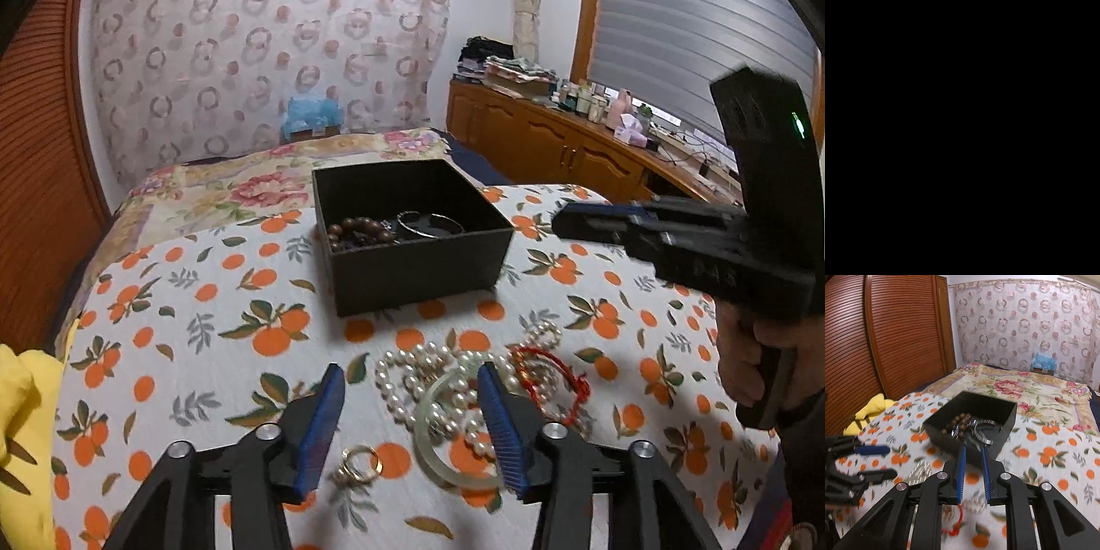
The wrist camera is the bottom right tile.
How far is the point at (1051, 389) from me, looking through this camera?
91.1 centimeters.
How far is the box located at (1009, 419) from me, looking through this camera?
20.3 centimeters.
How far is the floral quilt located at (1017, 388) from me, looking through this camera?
98.7 centimeters.
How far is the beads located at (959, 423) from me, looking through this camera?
26.1 centimeters.
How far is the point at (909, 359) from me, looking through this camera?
97.1 centimeters.
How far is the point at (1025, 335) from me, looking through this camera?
151.7 centimeters.
